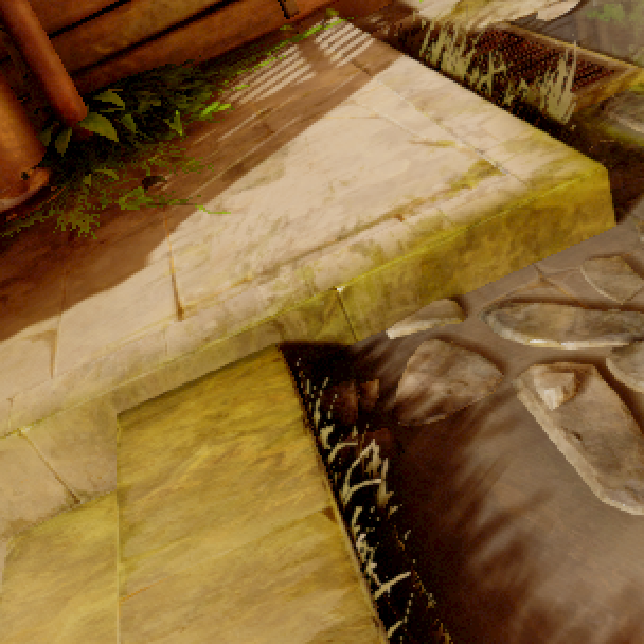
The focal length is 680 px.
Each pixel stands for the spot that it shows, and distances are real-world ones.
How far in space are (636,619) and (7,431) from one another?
1.49 metres

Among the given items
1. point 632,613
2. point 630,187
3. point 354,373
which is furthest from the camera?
point 630,187

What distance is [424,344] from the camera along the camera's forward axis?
1.85 m

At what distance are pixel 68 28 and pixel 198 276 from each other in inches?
105

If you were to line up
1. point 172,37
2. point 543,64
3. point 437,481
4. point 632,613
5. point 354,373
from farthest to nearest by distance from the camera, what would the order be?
point 172,37 → point 543,64 → point 354,373 → point 437,481 → point 632,613

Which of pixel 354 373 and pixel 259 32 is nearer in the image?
pixel 354 373

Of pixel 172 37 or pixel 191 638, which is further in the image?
pixel 172 37

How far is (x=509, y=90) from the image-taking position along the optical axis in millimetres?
2578

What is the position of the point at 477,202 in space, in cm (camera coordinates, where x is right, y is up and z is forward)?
(43, 34, 191)

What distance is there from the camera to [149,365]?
6.04 ft

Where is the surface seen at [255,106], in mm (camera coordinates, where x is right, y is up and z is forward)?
(-322, 1032, 3097)

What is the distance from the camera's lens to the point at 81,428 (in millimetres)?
1869

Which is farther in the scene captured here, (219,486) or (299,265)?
(299,265)

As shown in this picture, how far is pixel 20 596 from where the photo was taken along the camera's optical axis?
185cm

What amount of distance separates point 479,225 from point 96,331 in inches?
46.3

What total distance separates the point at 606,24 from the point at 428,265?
1848mm

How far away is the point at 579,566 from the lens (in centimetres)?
134

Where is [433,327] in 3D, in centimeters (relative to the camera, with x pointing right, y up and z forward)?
(29, 0, 190)

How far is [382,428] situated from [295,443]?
0.23 m

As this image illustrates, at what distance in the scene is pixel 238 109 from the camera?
10.4 ft

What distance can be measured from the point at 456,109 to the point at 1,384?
1768 millimetres

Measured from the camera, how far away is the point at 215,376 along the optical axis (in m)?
1.85

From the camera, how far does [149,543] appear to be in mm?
1514
